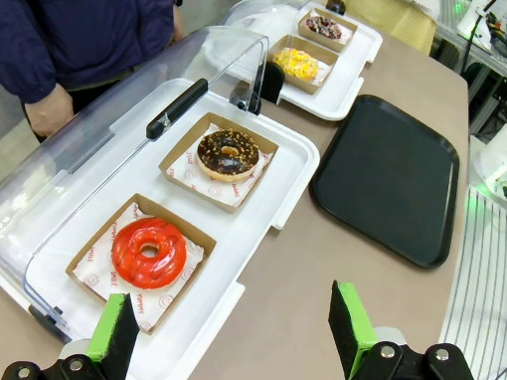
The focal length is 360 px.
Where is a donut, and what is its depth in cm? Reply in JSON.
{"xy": [143, 272], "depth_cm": 40.6}
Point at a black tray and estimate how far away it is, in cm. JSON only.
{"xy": [387, 175], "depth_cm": 58.5}
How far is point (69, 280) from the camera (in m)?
0.423
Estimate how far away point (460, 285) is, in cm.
58.8
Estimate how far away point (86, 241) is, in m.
0.459
